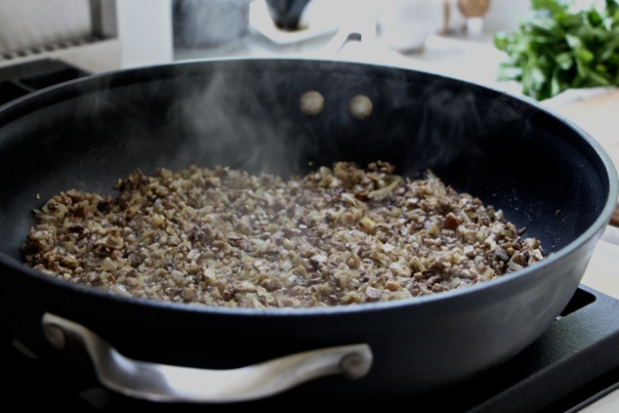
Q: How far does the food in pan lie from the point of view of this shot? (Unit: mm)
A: approximately 637 millimeters
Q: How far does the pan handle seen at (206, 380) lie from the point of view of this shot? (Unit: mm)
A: approximately 431 millimeters
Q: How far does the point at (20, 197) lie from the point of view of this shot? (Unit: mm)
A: approximately 631 millimeters
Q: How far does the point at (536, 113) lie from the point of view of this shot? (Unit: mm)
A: approximately 630 millimeters
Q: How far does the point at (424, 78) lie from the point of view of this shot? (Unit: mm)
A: approximately 687 millimeters
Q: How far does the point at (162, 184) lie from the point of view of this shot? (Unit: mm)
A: approximately 688 millimeters
